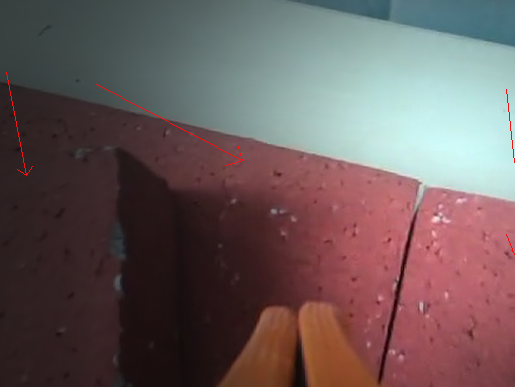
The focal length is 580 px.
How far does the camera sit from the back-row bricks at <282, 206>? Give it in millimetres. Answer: 197
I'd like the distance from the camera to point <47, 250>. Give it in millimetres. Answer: 156
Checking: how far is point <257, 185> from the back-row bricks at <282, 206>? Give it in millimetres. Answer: 12
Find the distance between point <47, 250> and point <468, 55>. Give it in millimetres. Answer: 190
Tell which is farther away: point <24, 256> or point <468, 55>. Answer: point <468, 55>
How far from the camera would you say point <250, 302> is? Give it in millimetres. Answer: 191
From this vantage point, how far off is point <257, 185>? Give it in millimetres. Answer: 201
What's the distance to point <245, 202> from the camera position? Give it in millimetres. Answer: 200
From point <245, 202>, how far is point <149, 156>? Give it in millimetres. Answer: 39
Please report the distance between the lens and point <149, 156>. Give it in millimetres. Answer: 211
